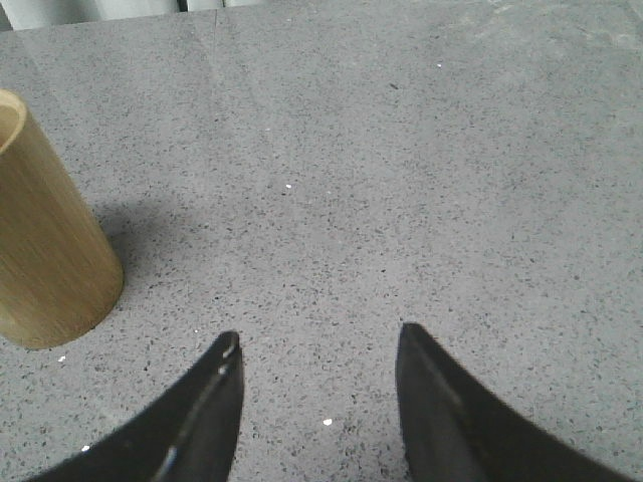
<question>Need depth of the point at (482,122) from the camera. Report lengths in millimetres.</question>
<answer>409 millimetres</answer>
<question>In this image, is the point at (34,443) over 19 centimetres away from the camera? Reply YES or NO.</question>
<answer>YES</answer>
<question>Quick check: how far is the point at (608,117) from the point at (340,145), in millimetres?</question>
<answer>216 millimetres</answer>
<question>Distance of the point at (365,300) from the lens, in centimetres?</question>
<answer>30 centimetres</answer>
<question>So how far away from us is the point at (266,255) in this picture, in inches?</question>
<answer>13 inches</answer>
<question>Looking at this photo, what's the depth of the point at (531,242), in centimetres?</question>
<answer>33 centimetres</answer>
